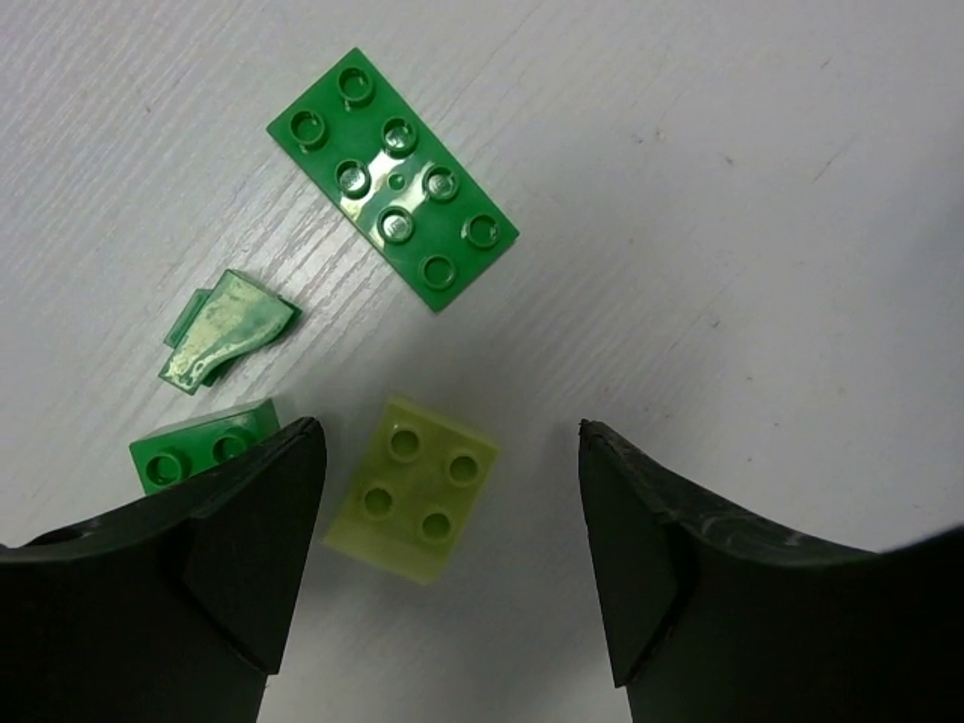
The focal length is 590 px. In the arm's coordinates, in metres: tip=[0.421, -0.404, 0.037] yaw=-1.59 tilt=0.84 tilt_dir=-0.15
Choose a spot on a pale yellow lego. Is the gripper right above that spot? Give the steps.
Pale yellow lego: pixel (411, 485)
Going straight down, the gripper lands at: (448, 432)
Offset right in the image ≈ -0.009 m
Offset up in the image ≈ -0.013 m
Image right, in the arm's axes = (cos(yaw), sin(yaw)) = (cos(-1.59), sin(-1.59)) = (-0.019, -1.000)
Image up, in the arm's axes = (-sin(yaw), cos(yaw)) = (1.000, -0.019)
Move = offset right · image right + offset up · image up = -0.009 · (-0.019, -1.000) + (-0.013) · (1.000, -0.019) = (-0.013, 0.009) m
Goal = tip + move = (0.421, -0.404) + (-0.013, 0.009) = (0.408, -0.395) m
Length of the move = √((-0.013)² + 0.009²) = 0.016 m
Lined up (within 0.02 m)? 0.016 < 0.02, so yes
